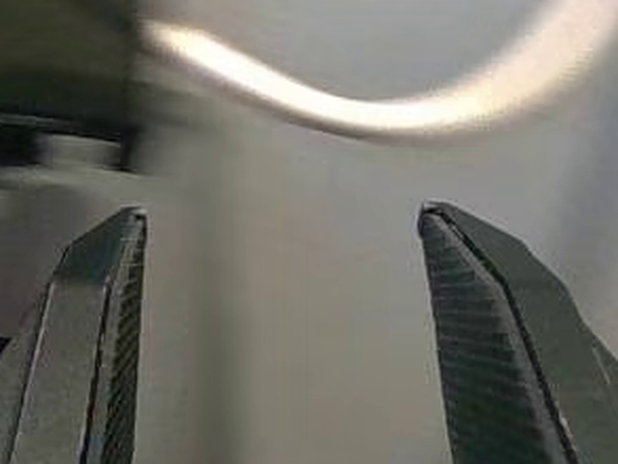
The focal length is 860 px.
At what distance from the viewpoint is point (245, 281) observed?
553mm

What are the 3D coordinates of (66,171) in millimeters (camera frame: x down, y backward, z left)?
(-27, -380, 111)

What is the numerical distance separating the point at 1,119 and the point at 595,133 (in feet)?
1.150

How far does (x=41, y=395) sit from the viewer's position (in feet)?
0.249

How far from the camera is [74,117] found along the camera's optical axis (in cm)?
38.5

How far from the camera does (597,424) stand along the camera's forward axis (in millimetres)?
78

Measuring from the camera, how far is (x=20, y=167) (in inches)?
14.86

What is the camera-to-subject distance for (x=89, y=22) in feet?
1.207

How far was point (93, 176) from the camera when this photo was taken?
0.388m

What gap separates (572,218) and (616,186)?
3.2 centimetres

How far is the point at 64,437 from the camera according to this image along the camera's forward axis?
0.237 ft

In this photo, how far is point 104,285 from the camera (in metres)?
0.087

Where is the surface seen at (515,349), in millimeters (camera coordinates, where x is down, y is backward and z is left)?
(11, -85, -19)

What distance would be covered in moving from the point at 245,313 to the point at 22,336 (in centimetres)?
48.4

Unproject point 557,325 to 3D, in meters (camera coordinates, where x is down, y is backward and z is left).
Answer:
(0.009, -0.088, -0.023)
